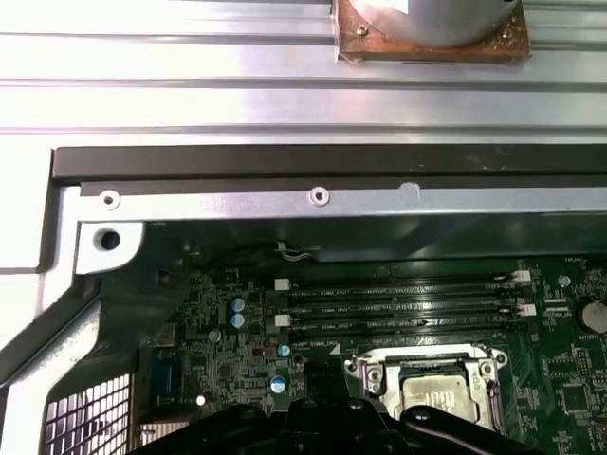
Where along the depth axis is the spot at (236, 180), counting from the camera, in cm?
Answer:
9.1 cm
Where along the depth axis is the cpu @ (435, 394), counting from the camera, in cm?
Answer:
21.8 cm
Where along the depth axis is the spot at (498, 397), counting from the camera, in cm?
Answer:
22.2 cm
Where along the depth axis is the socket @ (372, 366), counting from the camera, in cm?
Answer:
22.3 cm
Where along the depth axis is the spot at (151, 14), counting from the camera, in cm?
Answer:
29.4 cm
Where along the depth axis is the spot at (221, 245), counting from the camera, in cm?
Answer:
17.3 cm
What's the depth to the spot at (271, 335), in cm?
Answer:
22.7 cm
